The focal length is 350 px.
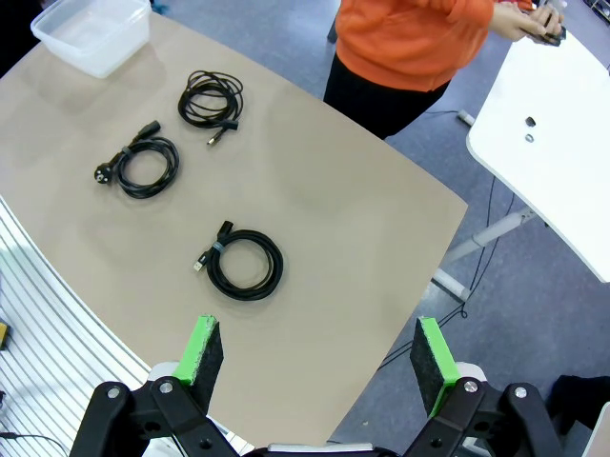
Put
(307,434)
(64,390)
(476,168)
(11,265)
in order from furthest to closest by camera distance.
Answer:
(476,168)
(11,265)
(64,390)
(307,434)

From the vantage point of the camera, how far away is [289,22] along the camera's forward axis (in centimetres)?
199.6

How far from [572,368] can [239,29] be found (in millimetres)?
2931

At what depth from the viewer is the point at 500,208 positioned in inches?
68.06

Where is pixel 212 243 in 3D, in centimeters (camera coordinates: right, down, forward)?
(-16.0, 1.4, 57.0)

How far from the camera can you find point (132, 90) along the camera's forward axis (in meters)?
0.65

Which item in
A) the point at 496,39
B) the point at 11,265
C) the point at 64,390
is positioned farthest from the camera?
the point at 496,39

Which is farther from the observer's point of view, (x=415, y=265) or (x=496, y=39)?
(x=496, y=39)

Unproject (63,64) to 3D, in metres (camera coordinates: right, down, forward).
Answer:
(-0.631, -0.443, 0.655)

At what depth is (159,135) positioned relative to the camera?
620 mm

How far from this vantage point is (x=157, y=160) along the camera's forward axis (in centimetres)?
60.3

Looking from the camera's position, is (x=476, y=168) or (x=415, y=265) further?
(x=476, y=168)

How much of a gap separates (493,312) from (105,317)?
165.7 centimetres

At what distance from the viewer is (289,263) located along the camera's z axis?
1.889ft

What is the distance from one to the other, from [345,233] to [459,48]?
464 millimetres

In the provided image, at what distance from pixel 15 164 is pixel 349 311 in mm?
777

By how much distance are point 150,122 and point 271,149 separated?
10.20 inches

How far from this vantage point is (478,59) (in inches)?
84.34

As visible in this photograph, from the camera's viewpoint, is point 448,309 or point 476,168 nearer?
point 448,309

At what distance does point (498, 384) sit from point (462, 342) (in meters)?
0.32

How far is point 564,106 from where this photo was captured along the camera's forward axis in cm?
84.7

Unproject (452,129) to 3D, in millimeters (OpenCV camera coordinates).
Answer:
(859, -622, 1855)

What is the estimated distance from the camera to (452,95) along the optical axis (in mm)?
1955
